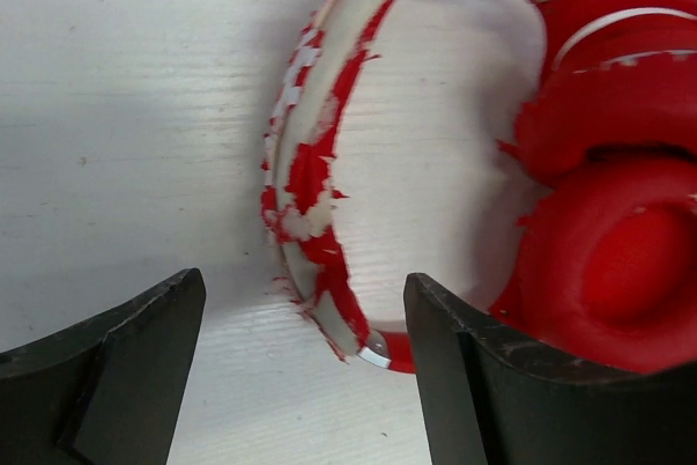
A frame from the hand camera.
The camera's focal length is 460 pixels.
<question>to reach the round padded ear cup seen at column 606, row 273 do the jaws go right? True or false?</question>
<answer>True.</answer>
<question>How far past the fingertips, in the pointing direction, is the round padded ear cup seen at column 606, row 273 in m? Number only.</question>
<answer>0.020</answer>
